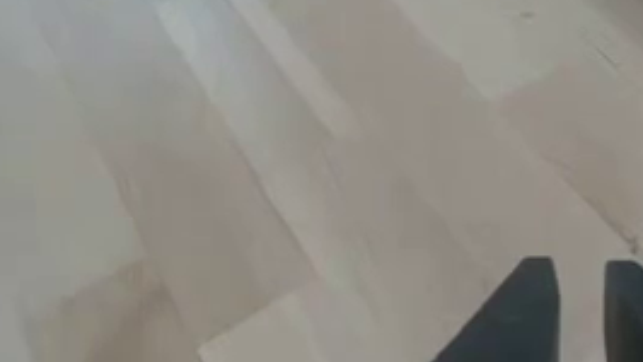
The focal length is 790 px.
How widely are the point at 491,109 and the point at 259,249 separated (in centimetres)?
10.5

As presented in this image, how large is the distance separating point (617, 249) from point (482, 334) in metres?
0.196

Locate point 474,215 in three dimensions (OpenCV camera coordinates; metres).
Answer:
(0.055, 0.013, 0.281)

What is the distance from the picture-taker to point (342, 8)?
14.66 inches

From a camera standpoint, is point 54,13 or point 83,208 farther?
point 54,13

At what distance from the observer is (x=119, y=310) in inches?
11.50

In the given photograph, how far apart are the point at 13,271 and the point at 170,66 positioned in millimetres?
110

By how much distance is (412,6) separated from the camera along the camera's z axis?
0.364 meters

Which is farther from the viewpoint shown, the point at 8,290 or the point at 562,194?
the point at 8,290

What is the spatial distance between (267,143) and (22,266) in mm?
98

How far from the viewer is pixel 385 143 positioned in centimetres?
31.4

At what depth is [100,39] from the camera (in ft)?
1.293

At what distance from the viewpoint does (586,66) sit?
315 millimetres

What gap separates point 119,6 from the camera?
0.408 meters

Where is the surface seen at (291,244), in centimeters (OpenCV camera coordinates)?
(-0.9, 2.3, 29.3)

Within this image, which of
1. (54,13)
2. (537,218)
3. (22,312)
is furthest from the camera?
(54,13)

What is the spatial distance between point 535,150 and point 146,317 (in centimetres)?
15.1

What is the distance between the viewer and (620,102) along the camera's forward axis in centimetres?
29.8

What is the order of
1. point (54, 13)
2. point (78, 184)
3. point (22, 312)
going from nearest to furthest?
point (22, 312) → point (78, 184) → point (54, 13)

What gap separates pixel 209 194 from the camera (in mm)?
318

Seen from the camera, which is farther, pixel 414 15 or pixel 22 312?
pixel 414 15

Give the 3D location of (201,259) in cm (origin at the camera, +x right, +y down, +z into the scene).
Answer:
(-4.1, 2.8, 29.9)

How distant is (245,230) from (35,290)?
0.075 m
